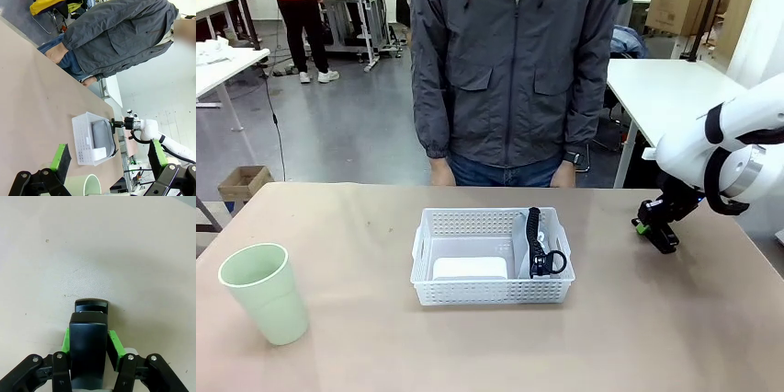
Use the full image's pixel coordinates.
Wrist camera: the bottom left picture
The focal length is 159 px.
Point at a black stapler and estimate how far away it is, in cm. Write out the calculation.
Pixel: (89, 327)
Opposite edges: (69, 343), (106, 343)
Size in the image = 106 - 69 = 37 px
True size: about 2.5 cm
Distance from the camera = focal length * true size / size in the image = 159 * 2.5 / 37 = 10.7 cm
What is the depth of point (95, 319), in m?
0.106
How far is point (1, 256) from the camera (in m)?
0.191
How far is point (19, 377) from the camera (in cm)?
7.9
